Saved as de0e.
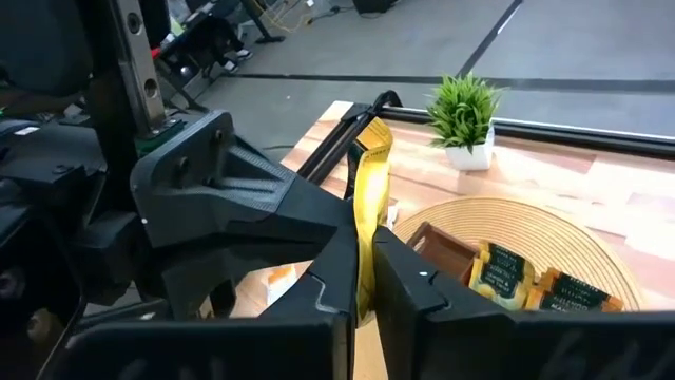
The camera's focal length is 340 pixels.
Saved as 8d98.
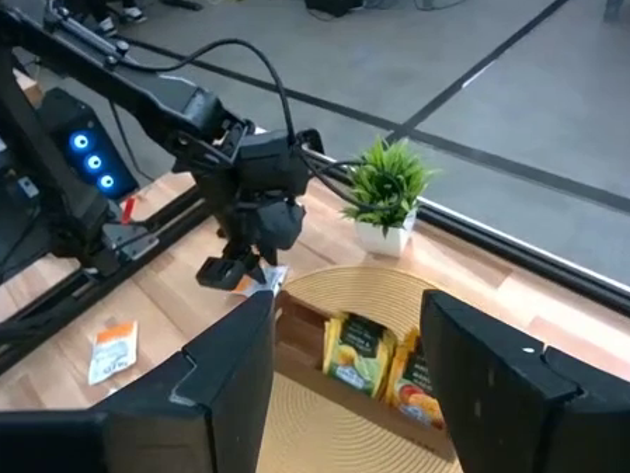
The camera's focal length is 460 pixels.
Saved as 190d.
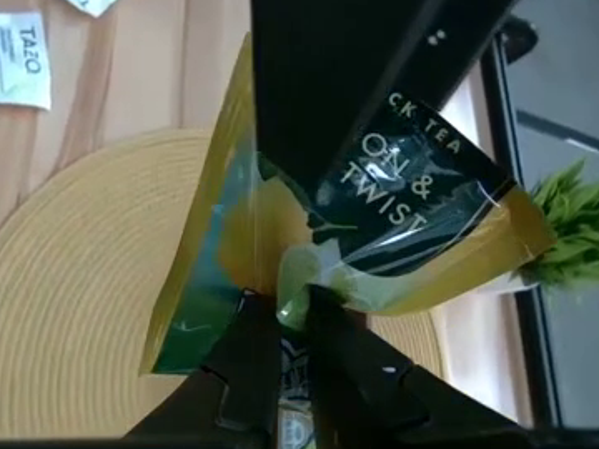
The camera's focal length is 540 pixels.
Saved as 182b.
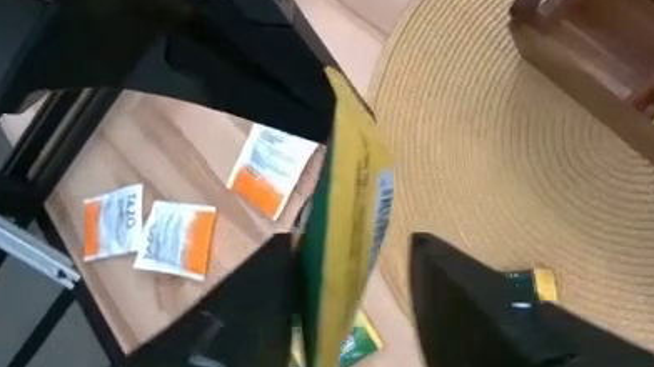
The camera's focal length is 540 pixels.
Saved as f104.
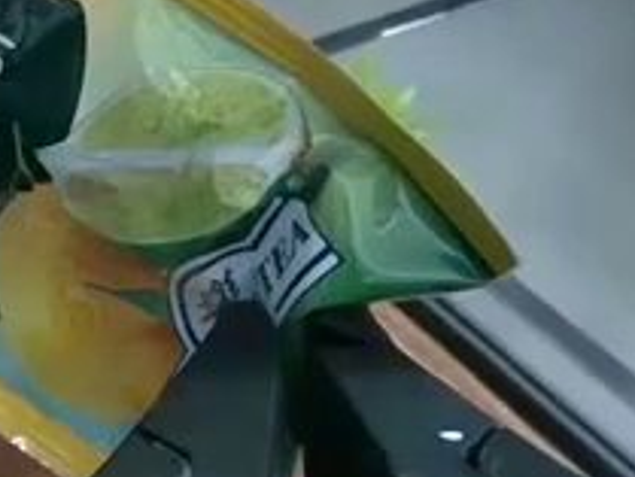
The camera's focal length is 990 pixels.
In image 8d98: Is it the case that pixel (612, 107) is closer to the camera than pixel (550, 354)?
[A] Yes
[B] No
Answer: [B]
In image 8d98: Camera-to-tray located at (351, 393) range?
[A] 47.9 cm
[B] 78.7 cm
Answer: [A]
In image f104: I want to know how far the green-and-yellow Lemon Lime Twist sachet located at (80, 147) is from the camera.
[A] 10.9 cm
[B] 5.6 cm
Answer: [A]
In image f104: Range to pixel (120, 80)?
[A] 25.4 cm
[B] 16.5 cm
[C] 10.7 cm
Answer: [C]
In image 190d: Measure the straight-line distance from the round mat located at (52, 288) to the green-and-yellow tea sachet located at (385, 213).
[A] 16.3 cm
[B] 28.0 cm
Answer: [B]
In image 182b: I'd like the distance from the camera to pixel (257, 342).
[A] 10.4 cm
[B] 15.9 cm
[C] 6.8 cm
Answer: [C]
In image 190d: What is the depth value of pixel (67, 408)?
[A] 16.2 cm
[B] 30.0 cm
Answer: [B]
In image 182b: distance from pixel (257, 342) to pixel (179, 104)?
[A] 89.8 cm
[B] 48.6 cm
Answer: [B]
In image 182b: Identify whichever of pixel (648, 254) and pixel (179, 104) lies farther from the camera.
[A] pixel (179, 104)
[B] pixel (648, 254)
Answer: [A]
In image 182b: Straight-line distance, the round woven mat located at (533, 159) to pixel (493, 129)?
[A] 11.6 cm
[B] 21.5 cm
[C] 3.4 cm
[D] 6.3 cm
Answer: [C]
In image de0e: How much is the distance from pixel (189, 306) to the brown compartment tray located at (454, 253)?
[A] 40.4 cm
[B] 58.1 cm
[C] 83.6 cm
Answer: [A]
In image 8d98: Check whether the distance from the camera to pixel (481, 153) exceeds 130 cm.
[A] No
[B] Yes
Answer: [B]
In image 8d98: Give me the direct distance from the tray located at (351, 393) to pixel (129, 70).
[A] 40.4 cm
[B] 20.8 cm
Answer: [A]
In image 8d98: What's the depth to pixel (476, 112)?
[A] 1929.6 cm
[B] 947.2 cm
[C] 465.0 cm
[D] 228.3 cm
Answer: [D]
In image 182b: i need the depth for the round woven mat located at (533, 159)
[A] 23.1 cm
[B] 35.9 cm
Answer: [B]
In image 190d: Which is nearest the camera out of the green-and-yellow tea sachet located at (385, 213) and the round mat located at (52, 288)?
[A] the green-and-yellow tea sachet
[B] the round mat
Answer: [A]
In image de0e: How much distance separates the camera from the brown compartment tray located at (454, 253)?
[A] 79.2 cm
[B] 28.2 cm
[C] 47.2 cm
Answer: [C]
